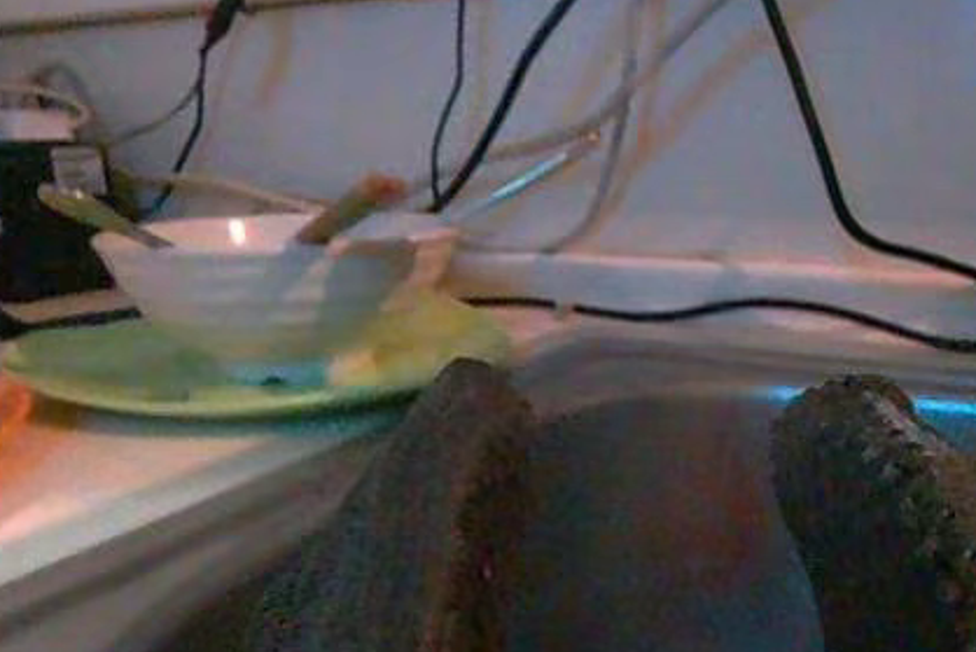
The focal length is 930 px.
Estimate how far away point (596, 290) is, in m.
0.532
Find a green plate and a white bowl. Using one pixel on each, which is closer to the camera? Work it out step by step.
Green plate: at (384, 370), depth ≈ 40.3 cm
White bowl: at (269, 302), depth ≈ 36.0 cm
Comparison: 36.0 < 40.3
Closer: white bowl
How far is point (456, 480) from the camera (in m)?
0.076
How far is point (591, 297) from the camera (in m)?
0.534
